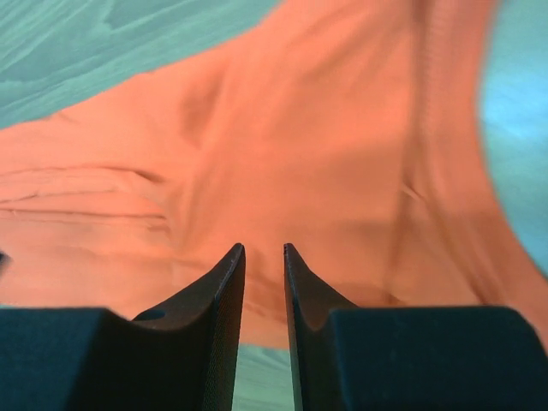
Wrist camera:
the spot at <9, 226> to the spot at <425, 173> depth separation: 0.222 meters.
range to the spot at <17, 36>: 0.334 meters.
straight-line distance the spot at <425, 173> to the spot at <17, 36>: 0.404 meters.
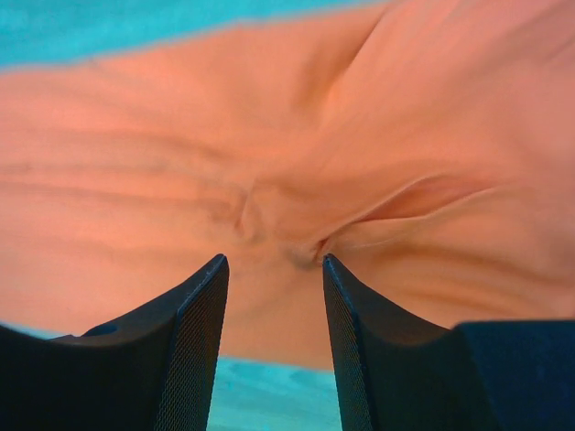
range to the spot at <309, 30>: 0.213 meters.
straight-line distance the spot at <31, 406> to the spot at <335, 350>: 0.089 meters.
